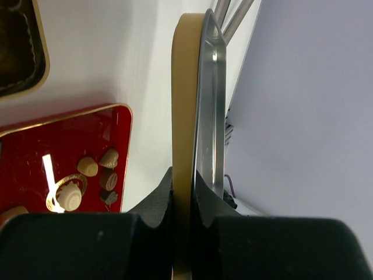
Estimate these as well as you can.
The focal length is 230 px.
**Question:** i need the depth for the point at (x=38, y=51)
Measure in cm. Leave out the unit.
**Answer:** 14.0

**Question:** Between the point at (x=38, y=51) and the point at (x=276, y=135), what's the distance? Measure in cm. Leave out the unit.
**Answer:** 72.5

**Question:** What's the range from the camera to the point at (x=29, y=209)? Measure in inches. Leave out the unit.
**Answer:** 9.9

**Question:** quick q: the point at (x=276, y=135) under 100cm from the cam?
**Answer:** yes

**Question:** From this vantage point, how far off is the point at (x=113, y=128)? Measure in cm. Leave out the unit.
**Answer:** 30.5

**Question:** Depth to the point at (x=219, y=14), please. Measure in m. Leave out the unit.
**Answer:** 0.382

